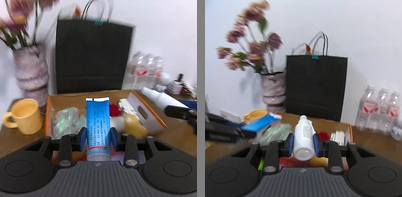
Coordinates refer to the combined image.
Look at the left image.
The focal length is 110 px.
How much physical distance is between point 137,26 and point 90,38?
271mm

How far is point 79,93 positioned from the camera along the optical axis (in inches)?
15.54

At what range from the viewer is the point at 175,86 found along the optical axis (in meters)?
0.622

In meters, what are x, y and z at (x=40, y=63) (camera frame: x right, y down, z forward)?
(-0.190, -0.115, 0.325)

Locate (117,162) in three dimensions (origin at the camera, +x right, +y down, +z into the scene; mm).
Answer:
(11, 38, 59)

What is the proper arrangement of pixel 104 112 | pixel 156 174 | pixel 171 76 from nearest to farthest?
pixel 156 174 < pixel 104 112 < pixel 171 76

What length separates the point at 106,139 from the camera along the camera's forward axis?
12.9cm

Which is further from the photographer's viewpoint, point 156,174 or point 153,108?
point 153,108

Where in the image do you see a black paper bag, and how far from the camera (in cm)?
(92, 57), 35.0 cm

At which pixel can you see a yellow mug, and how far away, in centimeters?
(24, 117), 26.2 centimeters

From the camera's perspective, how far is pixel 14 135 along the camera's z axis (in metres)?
0.279

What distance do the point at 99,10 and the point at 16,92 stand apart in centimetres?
51.8

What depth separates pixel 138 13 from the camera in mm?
381

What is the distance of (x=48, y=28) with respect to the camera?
0.339m

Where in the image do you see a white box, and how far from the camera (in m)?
(126,106), 0.423 m

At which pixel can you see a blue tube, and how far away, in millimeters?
(97, 121), 145 millimeters

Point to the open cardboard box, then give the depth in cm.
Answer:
[63, 100], 38.7 cm

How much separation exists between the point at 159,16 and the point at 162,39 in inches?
5.20

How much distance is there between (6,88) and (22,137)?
0.989ft

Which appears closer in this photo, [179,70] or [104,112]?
[104,112]

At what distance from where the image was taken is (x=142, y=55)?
472 millimetres

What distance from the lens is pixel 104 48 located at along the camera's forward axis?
34.0 cm
